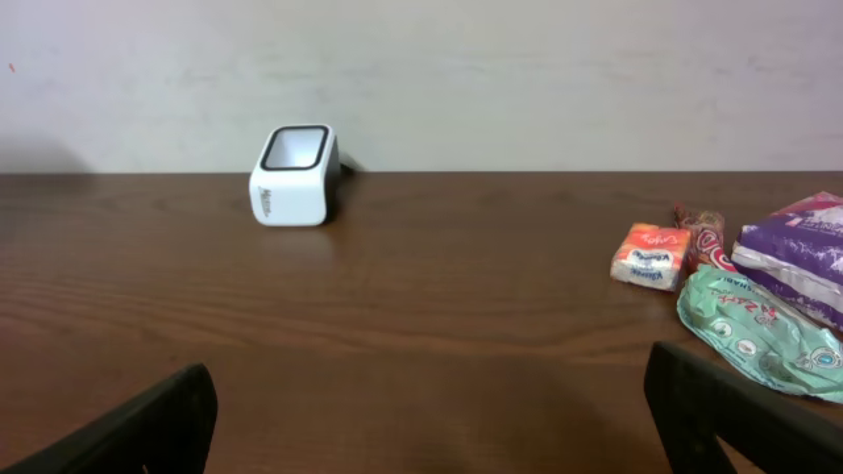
<question>how much to nudge the hand left or right for the white barcode scanner at (x=294, y=179)
[1] 14 cm left
[2] 14 cm right</question>
<answer>[1] 14 cm left</answer>
<question>which closer to fingertip, the purple pack at (x=788, y=248) or the green pouch at (x=783, y=350)
[1] the purple pack
[2] the green pouch</question>
<answer>[2] the green pouch</answer>
<question>What's the approach distance from the fingertips to the white barcode scanner at (x=294, y=179)?
[1] 26 cm
[2] 57 cm
[3] 84 cm
[4] 39 cm</question>
<answer>[4] 39 cm</answer>
